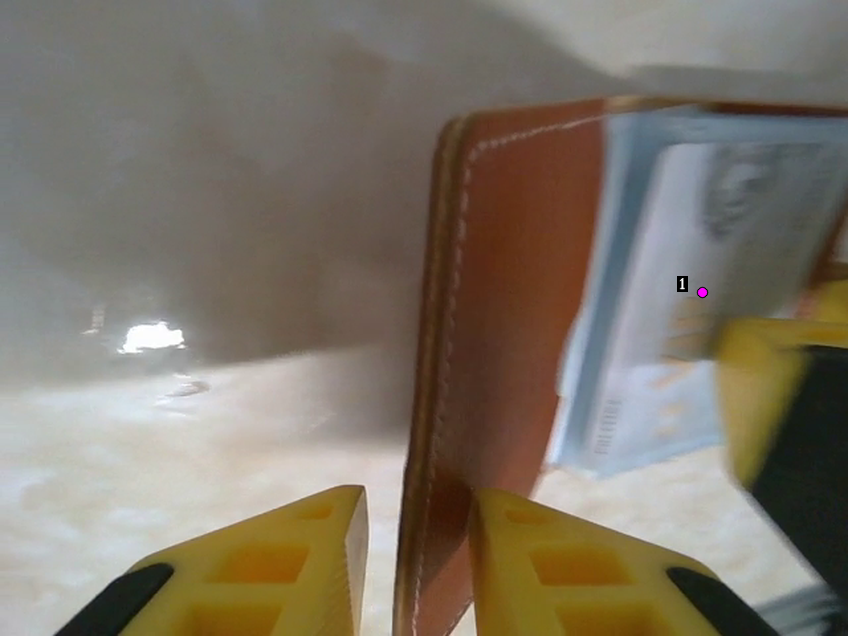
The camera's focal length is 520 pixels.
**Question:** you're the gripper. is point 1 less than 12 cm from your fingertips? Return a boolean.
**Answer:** True

